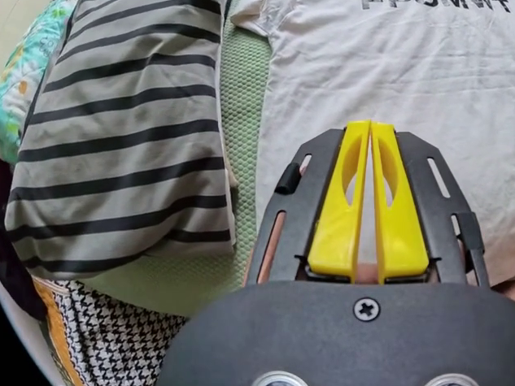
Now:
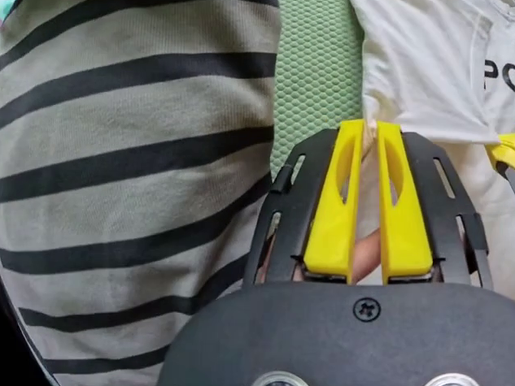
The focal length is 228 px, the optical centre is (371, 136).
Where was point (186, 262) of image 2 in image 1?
[164, 38]
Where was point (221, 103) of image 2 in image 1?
out of view
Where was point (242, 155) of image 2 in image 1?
[204, 11]
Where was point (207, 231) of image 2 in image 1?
[179, 29]
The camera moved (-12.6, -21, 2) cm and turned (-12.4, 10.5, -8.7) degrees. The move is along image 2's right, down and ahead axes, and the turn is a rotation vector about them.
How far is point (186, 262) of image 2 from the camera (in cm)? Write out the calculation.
Same point in image 1: (164, 38)
Lens distortion: too large to triangulate
Depth ≈ 7.1 cm
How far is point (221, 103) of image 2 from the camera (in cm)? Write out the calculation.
Same point in image 1: out of view, so can't triangulate
Depth ≈ 8.2 cm
